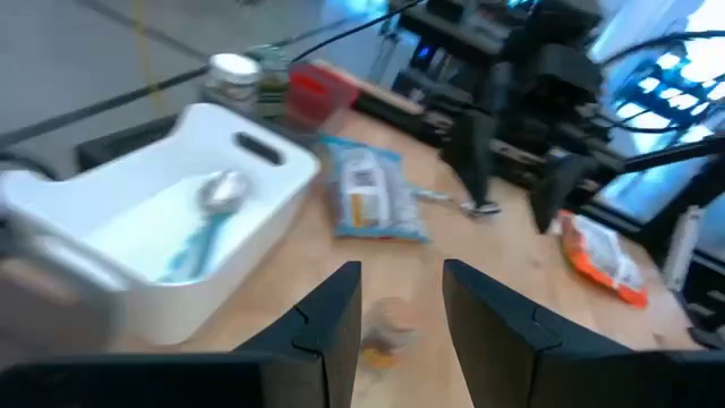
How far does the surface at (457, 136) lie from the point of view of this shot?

Close to 31.5 cm.

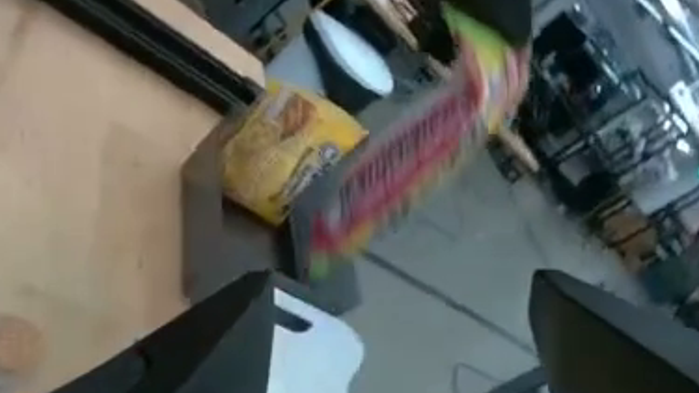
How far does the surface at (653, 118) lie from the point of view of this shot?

Close to 465.4 cm.

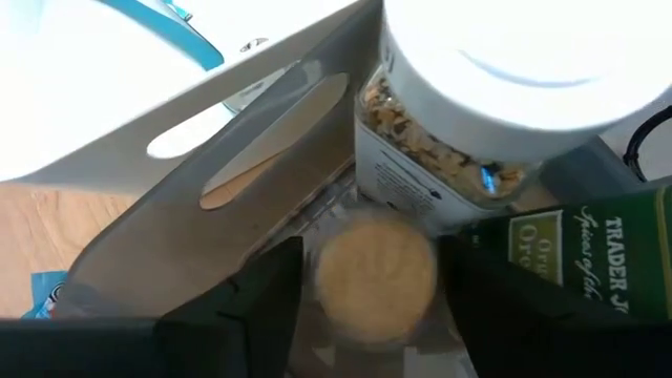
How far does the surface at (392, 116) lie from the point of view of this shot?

Close to 7.0 cm.

